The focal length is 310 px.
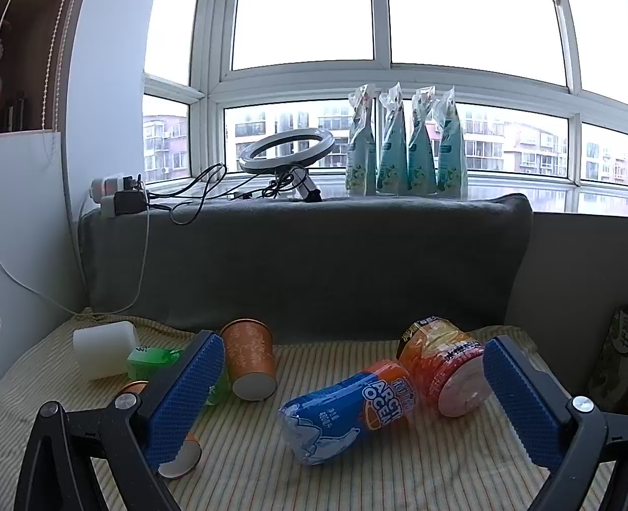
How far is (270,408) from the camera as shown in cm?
32.3

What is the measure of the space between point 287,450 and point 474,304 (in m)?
0.359

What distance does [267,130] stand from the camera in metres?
1.206

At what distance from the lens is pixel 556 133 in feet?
3.280

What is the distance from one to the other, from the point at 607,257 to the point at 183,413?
2.149 ft

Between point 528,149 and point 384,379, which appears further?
point 528,149

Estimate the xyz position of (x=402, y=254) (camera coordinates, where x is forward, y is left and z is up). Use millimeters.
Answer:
(444, -129, 2)

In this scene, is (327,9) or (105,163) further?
(327,9)

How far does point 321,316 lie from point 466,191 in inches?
15.10

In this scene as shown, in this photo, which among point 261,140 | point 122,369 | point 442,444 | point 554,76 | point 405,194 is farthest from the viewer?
point 554,76

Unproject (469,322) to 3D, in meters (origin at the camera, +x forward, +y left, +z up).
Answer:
(0.462, -0.251, -0.112)

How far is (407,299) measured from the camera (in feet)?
1.512

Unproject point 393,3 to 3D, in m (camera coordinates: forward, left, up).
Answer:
(0.948, -0.288, 1.028)

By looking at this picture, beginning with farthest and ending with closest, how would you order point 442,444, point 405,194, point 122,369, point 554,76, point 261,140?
1. point 554,76
2. point 261,140
3. point 405,194
4. point 122,369
5. point 442,444

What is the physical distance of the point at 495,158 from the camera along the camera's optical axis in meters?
1.095

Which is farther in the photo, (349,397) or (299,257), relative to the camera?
(299,257)

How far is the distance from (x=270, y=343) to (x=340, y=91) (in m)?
1.017

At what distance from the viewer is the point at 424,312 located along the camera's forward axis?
0.463 meters

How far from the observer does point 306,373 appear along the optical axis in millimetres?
381

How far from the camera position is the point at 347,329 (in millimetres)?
483

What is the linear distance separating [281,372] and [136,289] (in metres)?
0.329

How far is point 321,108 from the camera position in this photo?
3.767 feet

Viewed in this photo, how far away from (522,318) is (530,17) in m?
1.391
